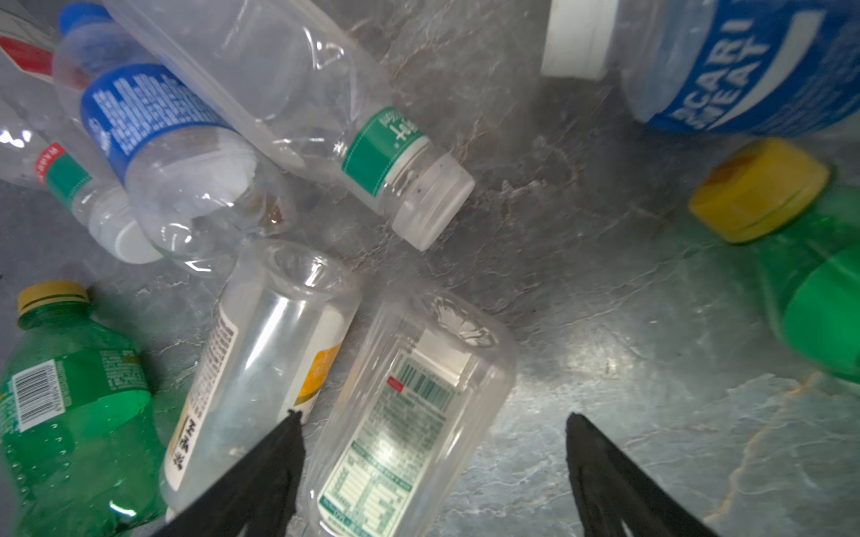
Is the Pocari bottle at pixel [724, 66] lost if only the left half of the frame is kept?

Yes

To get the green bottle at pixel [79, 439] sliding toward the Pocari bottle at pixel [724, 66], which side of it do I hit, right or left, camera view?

Left

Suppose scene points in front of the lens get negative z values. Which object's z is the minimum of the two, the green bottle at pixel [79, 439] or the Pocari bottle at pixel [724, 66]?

The green bottle

